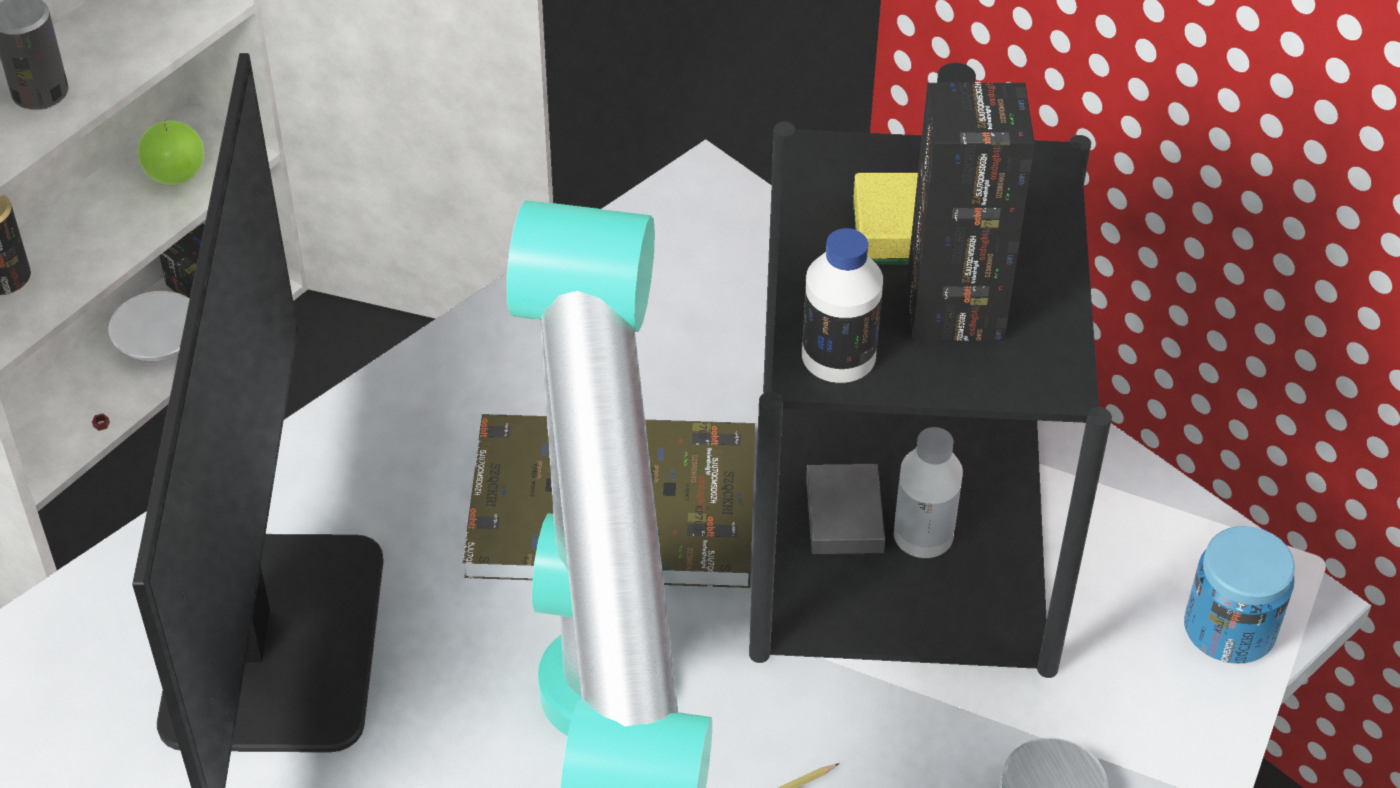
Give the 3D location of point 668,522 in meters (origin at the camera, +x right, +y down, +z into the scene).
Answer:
(-0.027, 0.112, 2.067)

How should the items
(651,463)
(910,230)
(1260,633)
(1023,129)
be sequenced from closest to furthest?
(1023,129), (910,230), (1260,633), (651,463)

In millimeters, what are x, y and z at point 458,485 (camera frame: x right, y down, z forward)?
(-216, 82, 2121)

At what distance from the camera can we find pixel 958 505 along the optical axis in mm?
2100

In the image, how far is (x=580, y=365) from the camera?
1.542m

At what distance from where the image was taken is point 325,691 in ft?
6.442

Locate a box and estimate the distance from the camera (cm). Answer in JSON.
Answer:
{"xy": [968, 209], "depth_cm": 169.2}

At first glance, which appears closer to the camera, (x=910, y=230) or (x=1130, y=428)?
(x=910, y=230)

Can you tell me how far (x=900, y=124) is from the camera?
8.647ft

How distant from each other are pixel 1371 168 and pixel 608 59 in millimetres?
1649

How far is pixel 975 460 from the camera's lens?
2.134m

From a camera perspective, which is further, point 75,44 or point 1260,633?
point 75,44

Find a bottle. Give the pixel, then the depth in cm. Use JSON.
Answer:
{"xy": [842, 309], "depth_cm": 170.9}

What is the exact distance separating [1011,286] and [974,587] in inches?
14.93

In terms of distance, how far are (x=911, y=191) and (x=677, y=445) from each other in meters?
0.385

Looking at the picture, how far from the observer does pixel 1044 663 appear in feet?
6.484

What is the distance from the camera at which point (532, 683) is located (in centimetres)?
198.2

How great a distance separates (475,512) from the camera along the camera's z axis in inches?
81.62

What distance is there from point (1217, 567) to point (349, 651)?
2.375 ft
